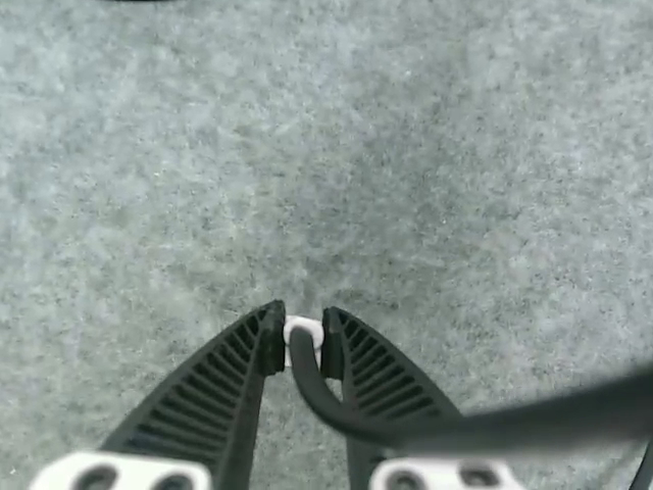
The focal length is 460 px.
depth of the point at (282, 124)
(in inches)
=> 6.9 in.
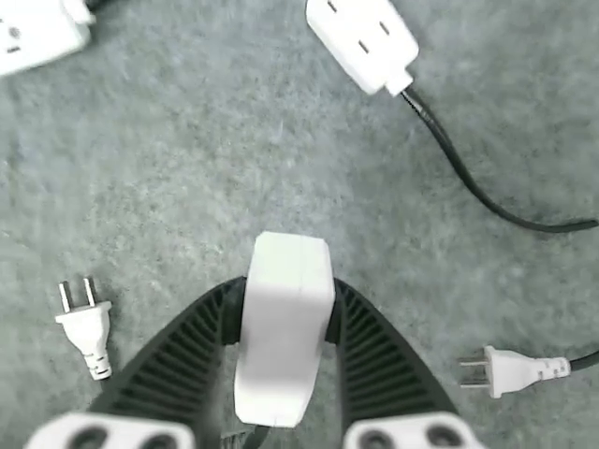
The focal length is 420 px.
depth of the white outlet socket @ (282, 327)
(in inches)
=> 4.6 in.
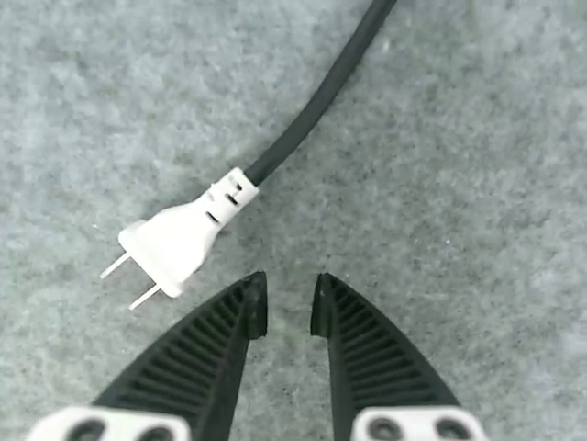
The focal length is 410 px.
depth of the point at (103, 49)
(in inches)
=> 4.8 in.
